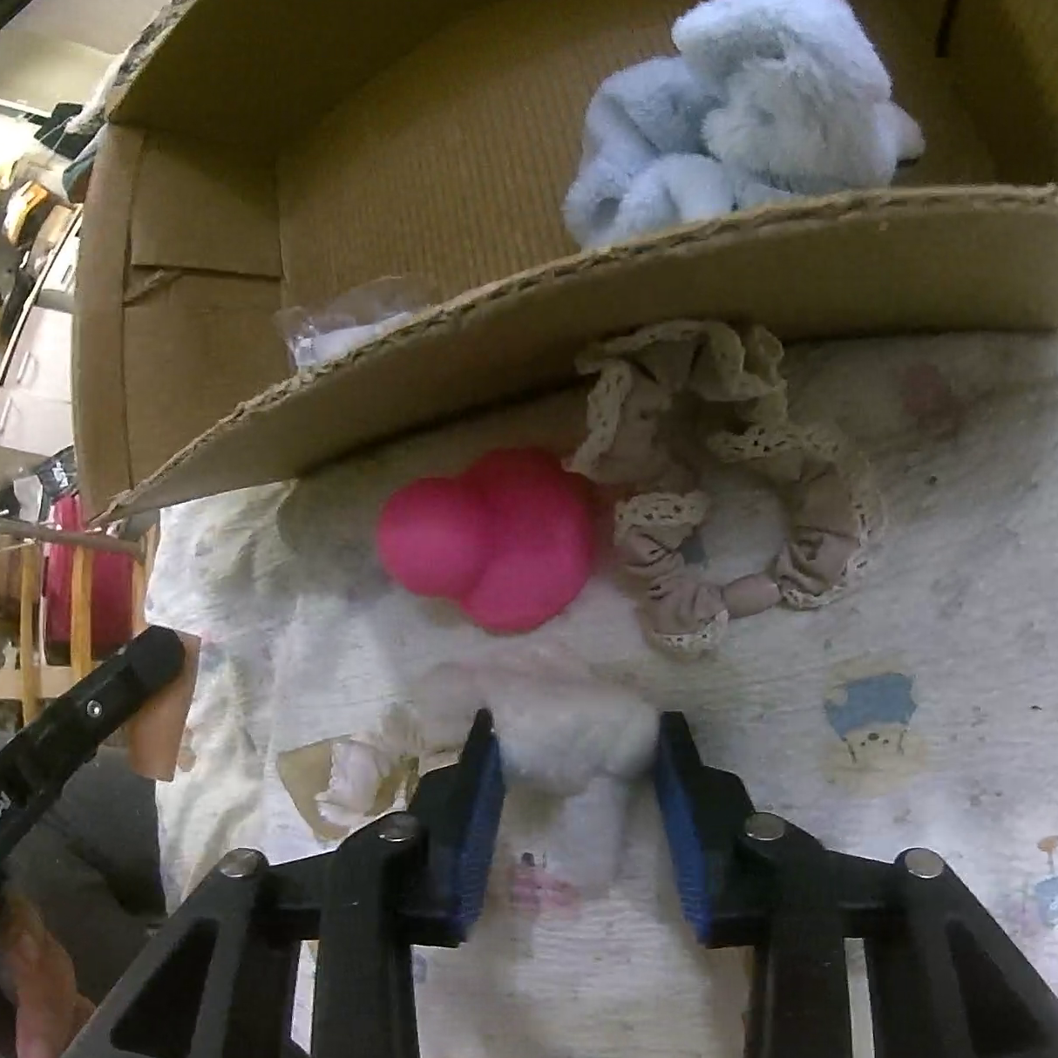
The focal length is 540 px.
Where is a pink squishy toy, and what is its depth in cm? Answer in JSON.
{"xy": [501, 540], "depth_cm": 11.6}
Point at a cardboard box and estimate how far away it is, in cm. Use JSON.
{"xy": [448, 170], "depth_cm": 14.2}
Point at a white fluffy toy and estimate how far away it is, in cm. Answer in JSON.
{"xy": [671, 154], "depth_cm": 8.5}
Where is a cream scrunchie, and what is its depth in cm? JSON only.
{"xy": [729, 367], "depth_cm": 8.3}
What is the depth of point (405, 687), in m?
0.160
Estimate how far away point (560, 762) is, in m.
0.112
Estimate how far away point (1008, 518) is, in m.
0.083
